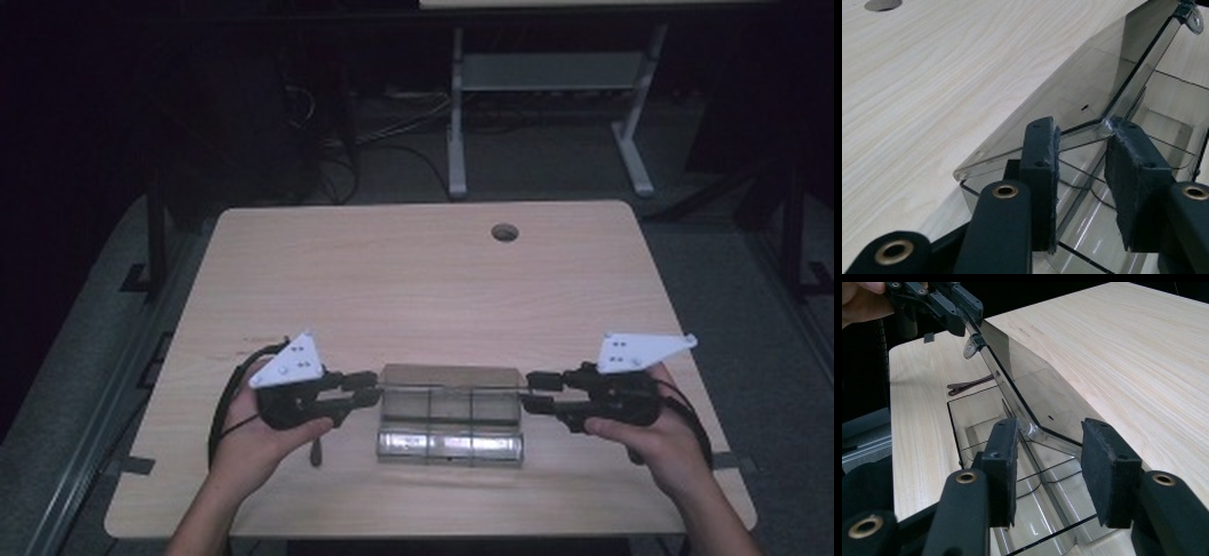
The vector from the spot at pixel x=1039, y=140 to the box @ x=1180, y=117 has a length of 0.24 m.
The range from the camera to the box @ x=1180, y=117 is 0.28 m.
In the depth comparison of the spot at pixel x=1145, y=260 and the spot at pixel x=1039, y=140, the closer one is the spot at pixel x=1039, y=140.
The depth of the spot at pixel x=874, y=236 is 0.22 m.
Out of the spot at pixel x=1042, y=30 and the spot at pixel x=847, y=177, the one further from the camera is the spot at pixel x=1042, y=30.
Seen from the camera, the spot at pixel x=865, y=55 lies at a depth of 0.36 m.
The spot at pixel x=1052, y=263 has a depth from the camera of 0.20 m.
